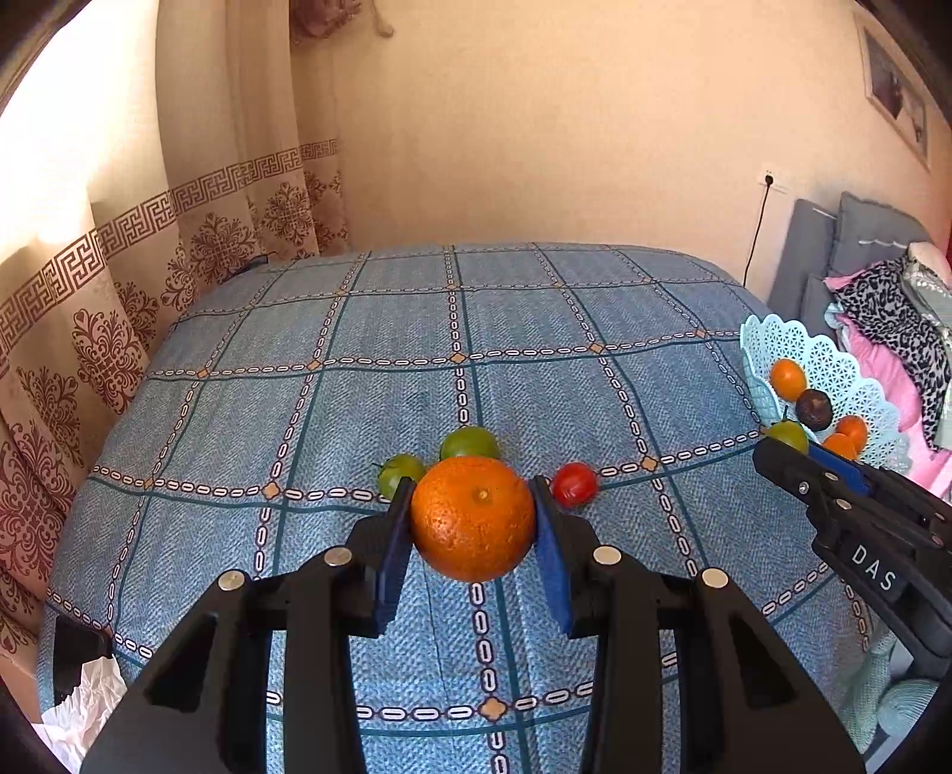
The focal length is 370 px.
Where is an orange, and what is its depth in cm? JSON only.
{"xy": [470, 509], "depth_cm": 9.4}
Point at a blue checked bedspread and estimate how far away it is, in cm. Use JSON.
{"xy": [309, 372], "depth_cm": 29.2}
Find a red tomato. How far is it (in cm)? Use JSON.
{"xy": [573, 484], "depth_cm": 19.6}
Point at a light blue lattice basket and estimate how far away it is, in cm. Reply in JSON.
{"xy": [768, 340], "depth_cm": 27.0}
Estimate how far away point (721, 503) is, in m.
0.198
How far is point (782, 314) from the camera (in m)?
1.104
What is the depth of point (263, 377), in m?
0.288
